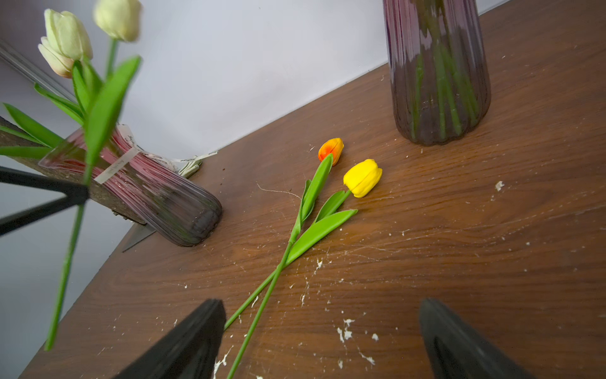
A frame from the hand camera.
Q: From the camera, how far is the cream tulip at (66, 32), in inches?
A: About 9.5 inches.
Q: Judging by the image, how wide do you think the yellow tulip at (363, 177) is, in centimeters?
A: About 4.2 centimeters.
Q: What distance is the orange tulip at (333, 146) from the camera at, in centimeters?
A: About 32.7 centimeters.
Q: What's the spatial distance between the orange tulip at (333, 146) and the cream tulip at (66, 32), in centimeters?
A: About 34.2 centimeters.
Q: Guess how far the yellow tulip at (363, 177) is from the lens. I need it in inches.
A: About 9.7 inches.
